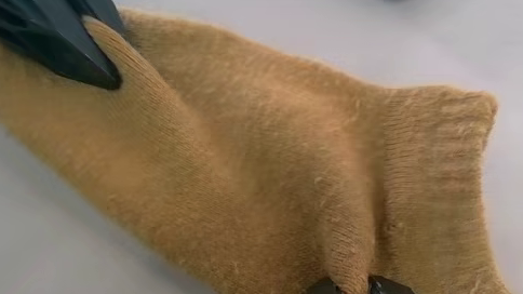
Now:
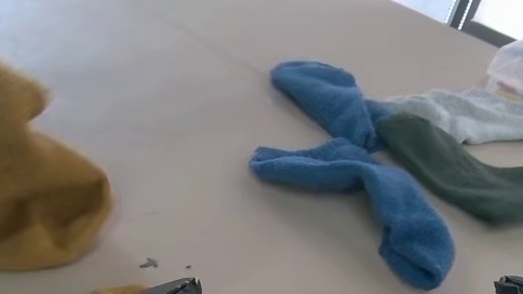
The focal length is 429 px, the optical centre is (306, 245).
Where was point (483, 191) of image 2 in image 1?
out of view
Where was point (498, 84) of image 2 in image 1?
out of view
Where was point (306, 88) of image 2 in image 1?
out of view
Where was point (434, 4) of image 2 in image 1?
out of view
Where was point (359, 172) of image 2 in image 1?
out of view
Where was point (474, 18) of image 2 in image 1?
out of view
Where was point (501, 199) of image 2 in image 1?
out of view
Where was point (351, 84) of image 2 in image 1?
out of view
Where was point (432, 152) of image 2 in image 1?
out of view
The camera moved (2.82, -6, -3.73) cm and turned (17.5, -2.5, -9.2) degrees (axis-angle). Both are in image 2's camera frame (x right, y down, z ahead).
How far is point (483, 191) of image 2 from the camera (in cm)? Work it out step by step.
Same point in image 1: out of view, so can't triangulate
Estimated depth ≈ 30.5 cm
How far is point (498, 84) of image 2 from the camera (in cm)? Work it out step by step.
Same point in image 1: out of view, so can't triangulate
Estimated depth ≈ 48.1 cm
